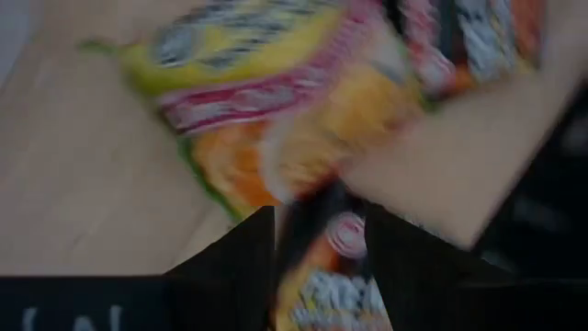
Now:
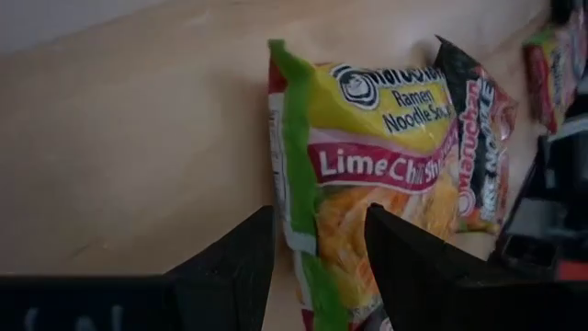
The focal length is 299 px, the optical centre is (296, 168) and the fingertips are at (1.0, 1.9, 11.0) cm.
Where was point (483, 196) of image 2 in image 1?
[469, 50]
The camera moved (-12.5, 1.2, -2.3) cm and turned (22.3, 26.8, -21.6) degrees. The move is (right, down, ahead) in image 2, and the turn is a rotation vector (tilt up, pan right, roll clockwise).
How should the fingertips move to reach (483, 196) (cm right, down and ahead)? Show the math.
In image 1: (469, 50)
Lens distortion: small
With the camera's turn undone = (469, 50) rotated by (-22.3, -26.8, 21.6) degrees = (316, 214)
Disparity in x = 316 - 483 = -167 px
Pixels from centre = 316 - 296 = 20 px
Depth = (focal length × move right - pixels from centre × move ahead) / disparity = (299 × (-12.5) - 20 × (-2.3)) / (-167) = (-3737.5 - (-46)) / (-167) = -3691.5 / (-167) = 22.1 cm
Right of the camera ≈ 14.0 cm
Down from the camera ≈ 2.1 cm
From the fingertips = (right, down, depth) - fingertips = (14.0, 2.1, 22.1) - (1.0, 1.9, 11.0) = (13.0, 0.2, 11.1) cm
Would closing now pinch that exact spot? no
